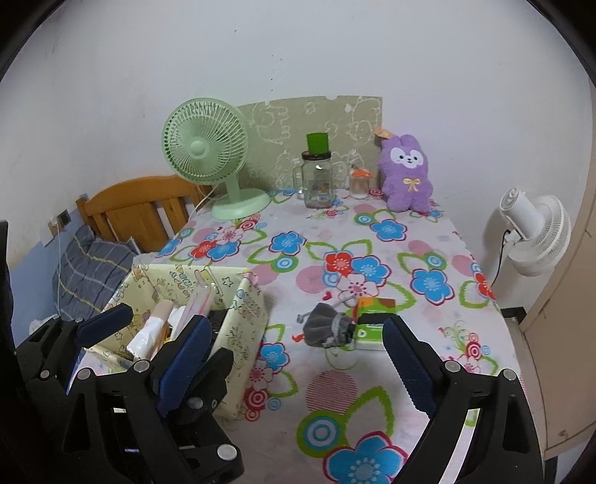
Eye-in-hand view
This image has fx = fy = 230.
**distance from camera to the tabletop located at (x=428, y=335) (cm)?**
25.9 centimetres

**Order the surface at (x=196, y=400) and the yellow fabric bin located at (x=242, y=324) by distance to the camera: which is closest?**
the surface at (x=196, y=400)

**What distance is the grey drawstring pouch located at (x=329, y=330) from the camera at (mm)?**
258 millimetres

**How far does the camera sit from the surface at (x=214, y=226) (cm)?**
56.2 centimetres

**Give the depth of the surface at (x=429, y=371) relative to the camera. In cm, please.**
6.5 centimetres

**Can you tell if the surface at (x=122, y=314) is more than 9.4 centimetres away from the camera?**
yes

